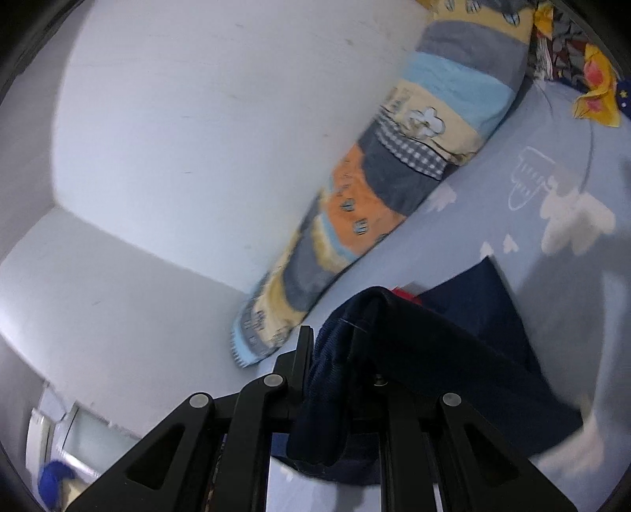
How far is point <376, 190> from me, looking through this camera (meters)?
0.516
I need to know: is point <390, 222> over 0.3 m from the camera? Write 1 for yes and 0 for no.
1
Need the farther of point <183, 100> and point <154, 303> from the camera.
point <154, 303>
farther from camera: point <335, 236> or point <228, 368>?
point <228, 368>
